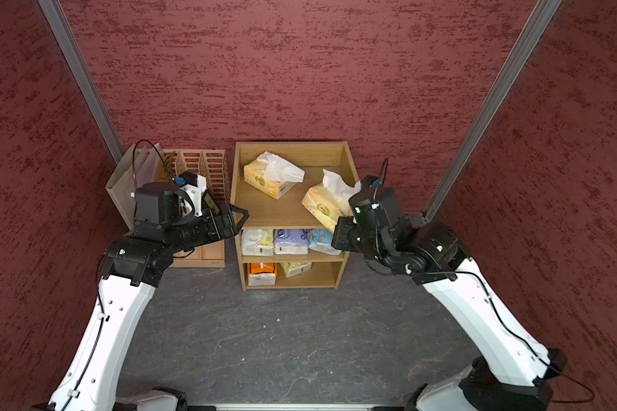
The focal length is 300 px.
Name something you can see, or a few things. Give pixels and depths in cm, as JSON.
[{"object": "purple tissue pack", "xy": [286, 241], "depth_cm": 85.4}, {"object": "yellow tissue box", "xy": [269, 174], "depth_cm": 80.1}, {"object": "orange white tissue box", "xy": [260, 275], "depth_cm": 94.5}, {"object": "pink folder", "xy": [145, 158], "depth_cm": 96.4}, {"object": "small green yellow tissue pack", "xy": [289, 268], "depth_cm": 98.1}, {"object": "grey cardboard folder", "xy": [137, 171], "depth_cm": 92.4}]
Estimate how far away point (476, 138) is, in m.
0.98
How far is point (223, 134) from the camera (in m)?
1.00
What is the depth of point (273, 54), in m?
0.80
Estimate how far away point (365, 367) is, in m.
0.85
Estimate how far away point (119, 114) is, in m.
0.95
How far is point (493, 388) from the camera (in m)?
0.43
